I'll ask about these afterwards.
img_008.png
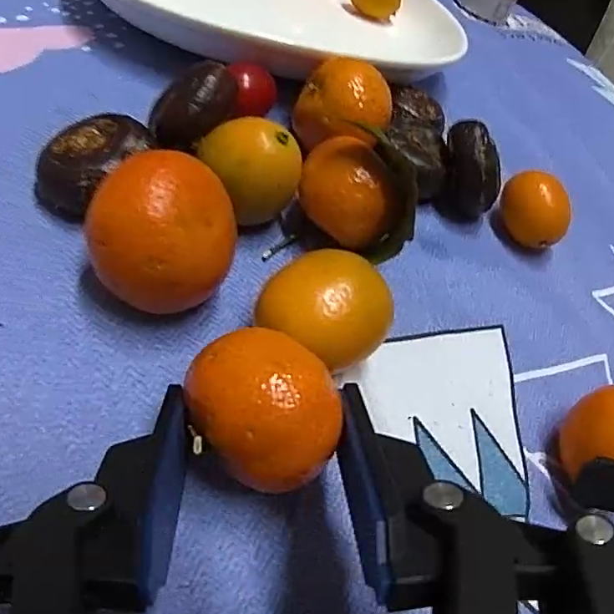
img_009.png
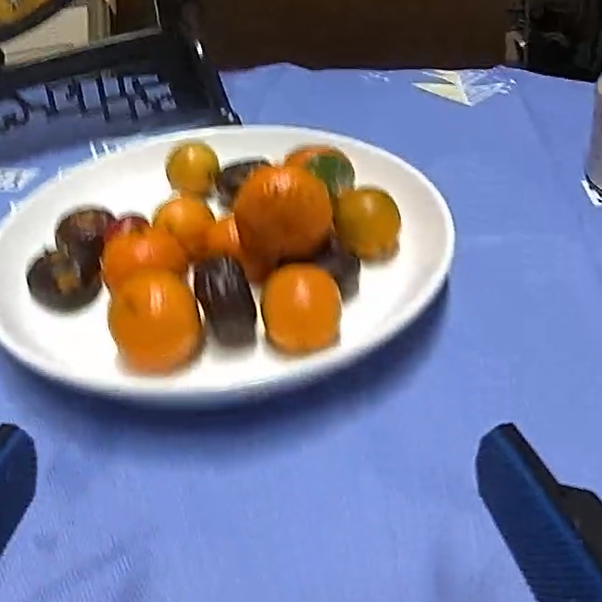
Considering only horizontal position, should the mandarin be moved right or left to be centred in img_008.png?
right
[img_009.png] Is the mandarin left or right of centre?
left
